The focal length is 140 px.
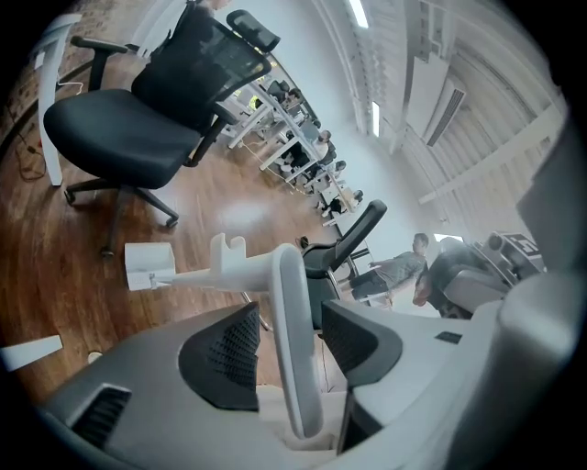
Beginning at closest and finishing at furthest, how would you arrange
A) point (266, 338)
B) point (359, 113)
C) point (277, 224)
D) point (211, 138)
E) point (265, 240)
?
point (211, 138) → point (266, 338) → point (265, 240) → point (277, 224) → point (359, 113)

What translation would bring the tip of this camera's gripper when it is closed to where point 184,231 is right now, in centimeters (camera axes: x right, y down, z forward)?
(-64.8, -4.1, 62.3)

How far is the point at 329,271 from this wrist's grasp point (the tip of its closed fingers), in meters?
0.51

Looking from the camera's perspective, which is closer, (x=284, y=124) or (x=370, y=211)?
(x=370, y=211)

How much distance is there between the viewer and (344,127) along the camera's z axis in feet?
12.48

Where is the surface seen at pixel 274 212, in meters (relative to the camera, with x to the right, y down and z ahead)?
(-0.181, -0.216, 1.706)

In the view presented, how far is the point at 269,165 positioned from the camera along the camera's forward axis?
7.234 ft

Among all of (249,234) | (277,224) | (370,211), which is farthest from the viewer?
(277,224)

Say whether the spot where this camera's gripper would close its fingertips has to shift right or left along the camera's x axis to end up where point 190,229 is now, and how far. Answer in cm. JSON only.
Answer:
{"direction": "left", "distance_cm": 63.2}

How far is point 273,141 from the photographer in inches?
115.47

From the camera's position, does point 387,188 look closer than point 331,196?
Yes

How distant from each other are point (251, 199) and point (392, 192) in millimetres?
3918

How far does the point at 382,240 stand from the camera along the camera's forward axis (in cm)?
351.1

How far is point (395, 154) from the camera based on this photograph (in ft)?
10.49

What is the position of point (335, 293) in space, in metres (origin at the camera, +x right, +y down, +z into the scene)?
(0.204, 0.282, 0.566)

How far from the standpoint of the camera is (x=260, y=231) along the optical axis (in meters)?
1.34

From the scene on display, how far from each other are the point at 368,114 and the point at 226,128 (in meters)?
3.88

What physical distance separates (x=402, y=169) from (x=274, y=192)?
152.43 inches

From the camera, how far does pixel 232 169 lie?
4.472 ft

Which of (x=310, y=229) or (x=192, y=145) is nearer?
(x=192, y=145)

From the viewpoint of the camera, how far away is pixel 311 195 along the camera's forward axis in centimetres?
356.3

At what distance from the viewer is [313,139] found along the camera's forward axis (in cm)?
186.9

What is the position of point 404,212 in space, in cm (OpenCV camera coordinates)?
(323.7, -48.5, 319.8)

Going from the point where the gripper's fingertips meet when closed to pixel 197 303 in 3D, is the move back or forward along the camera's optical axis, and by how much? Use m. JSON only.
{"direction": "forward", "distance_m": 0.511}

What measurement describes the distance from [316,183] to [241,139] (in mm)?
2153

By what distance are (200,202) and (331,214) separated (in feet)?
11.34

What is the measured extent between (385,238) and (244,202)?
3.89 m
